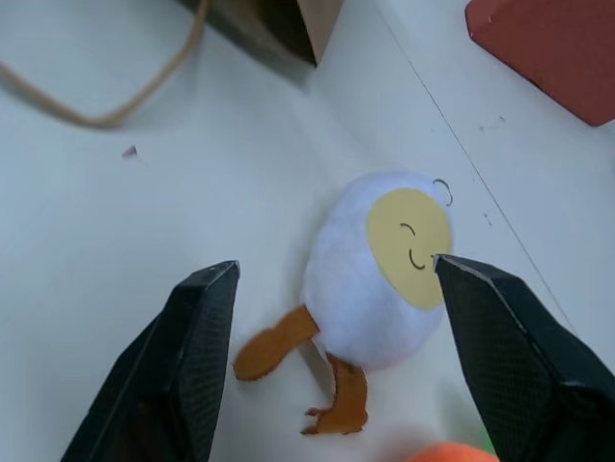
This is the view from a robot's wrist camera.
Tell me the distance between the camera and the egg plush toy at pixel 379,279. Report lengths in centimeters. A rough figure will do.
14
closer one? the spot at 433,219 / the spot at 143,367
spot at 143,367
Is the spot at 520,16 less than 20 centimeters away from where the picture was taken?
no
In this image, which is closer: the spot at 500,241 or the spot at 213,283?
spot at 213,283
